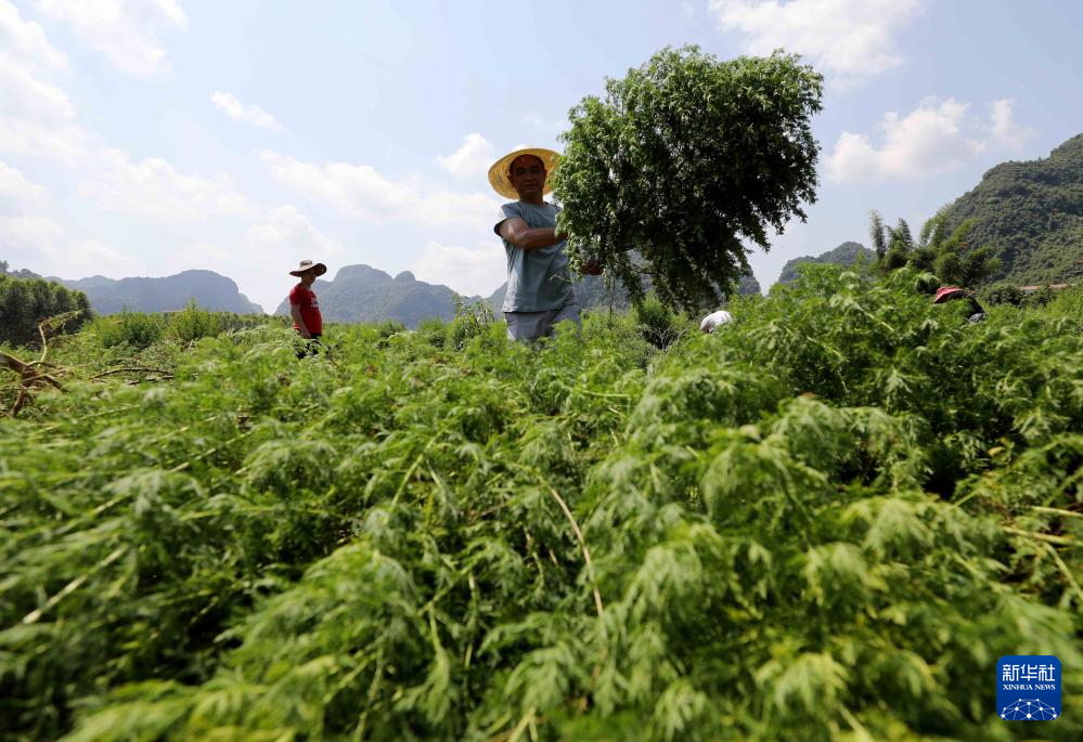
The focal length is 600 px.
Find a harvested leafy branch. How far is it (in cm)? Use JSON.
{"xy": [688, 170], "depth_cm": 299.2}
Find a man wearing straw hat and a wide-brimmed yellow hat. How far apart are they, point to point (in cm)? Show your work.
Man wearing straw hat: pixel (532, 247), depth ≈ 289.3 cm
Wide-brimmed yellow hat: pixel (506, 163), depth ≈ 324.7 cm
Difference across the image ≈ 55.3 cm
Depth difference = 324.7 - 289.3 = 35.4 cm
Total distance = √(difference across the image² + depth difference²) = √(55.3² + 35.4²) = 65.7 cm
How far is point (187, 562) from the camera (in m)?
1.12
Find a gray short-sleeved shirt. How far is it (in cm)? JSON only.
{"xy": [536, 265], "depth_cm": 298.9}
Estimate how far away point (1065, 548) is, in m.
1.16
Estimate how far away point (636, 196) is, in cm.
296.9
